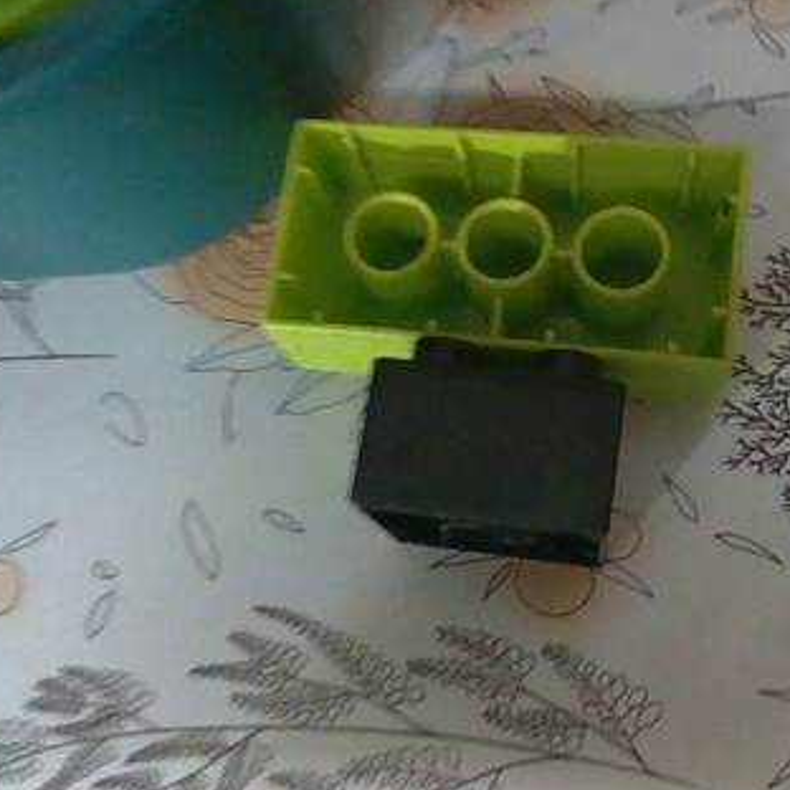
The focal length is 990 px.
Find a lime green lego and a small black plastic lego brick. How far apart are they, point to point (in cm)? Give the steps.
Lime green lego: at (484, 236), depth ≈ 13.9 cm
Small black plastic lego brick: at (489, 444), depth ≈ 12.1 cm
Offset in the image plane ≈ 3.0 cm
Depth offset = 13.9 - 12.1 = 1.8 cm
Distance = sqrt(offset in the image plane^2 + depth offset^2) = sqrt(3.0^2 + 1.8^2) = 3.5 cm
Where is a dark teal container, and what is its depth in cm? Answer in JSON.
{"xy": [112, 140], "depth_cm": 12.0}
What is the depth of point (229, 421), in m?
0.159
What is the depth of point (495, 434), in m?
0.121
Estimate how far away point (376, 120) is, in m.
0.165
